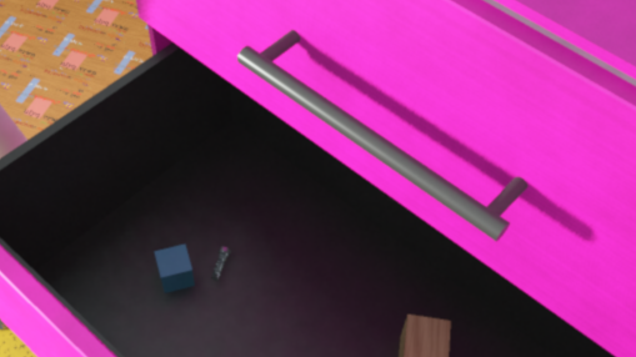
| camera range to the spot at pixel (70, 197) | 587 millimetres |
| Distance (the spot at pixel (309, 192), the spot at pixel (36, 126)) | 1749 millimetres |
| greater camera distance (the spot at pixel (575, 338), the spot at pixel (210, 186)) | the spot at pixel (210, 186) |
